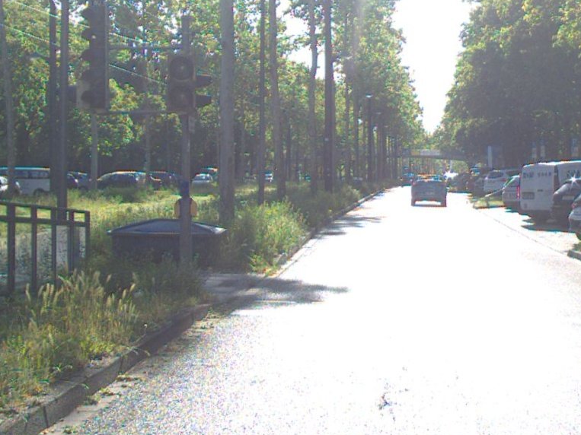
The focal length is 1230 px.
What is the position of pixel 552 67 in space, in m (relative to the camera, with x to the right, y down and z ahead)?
(14.22, -7.83, 65.76)

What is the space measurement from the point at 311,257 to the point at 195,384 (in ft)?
43.5

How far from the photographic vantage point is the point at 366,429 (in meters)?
7.44

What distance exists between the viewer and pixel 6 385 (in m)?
7.61

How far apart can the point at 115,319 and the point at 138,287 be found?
3.56 m

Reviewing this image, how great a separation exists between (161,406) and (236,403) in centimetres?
49

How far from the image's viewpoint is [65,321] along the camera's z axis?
10.4 meters

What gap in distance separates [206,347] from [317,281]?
6.72 meters

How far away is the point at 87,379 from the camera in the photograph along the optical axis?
846 centimetres

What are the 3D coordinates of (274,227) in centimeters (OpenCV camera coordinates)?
(-26, 16, 2165)

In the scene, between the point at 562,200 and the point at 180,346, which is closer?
the point at 180,346

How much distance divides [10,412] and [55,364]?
4.06ft

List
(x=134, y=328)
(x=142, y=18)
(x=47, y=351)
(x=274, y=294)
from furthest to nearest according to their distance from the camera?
(x=142, y=18)
(x=274, y=294)
(x=134, y=328)
(x=47, y=351)

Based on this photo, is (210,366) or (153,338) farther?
(153,338)

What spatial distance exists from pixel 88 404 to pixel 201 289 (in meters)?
6.17

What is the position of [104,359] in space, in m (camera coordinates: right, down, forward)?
(-1.35, 0.99, 9.31)

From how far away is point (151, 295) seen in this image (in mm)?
11665

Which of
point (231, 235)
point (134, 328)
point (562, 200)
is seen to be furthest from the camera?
point (562, 200)

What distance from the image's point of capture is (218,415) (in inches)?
316

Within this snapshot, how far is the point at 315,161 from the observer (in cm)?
4604

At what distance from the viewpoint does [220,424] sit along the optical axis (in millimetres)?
7723

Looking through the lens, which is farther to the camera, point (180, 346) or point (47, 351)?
point (180, 346)

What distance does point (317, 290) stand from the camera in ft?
53.7
